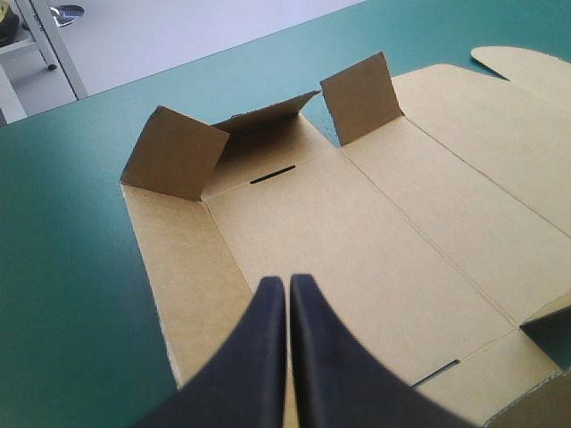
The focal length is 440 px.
The estimated depth of the surface at (174, 45) from the camera is 274 cm.
Between the surface at (128, 34) and the surface at (465, 206), the lens is nearest to the surface at (465, 206).
In the depth comparison of the surface at (56, 376) and the surface at (269, 87), the closer one is the surface at (56, 376).
Measured in 3D, the distance from the surface at (465, 206) to the surface at (128, 34) is 296 cm.
Of the surface at (252, 207) and the surface at (467, 344), the one sitting further away is the surface at (252, 207).
